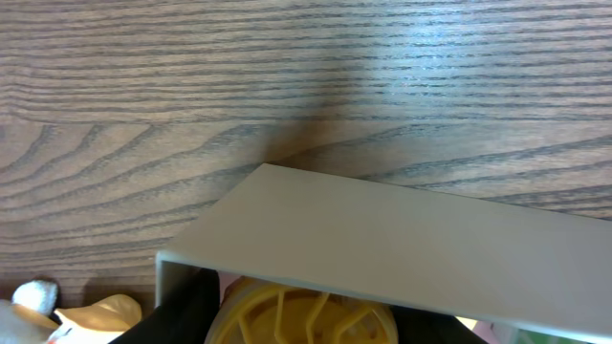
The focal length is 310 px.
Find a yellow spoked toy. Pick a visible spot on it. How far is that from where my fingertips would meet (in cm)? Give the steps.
Where the fingertips would meet: pixel (304, 282), depth ≈ 9.5 cm
Yellow spoked toy: pixel (297, 315), depth ≈ 7.3 cm
Forward = object depth - fingertip depth = 7.3 - 9.5 = -2.2 cm
Right of the fingertips ≈ -0.1 cm
Down from the fingertips ≈ 0.0 cm
Total distance = √(forward² + right² + down²) = √((-2.2)² + (-0.1)² + 0.0²) = 2.2 cm
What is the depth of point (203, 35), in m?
0.15
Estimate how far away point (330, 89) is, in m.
0.15
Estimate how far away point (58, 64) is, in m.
0.16
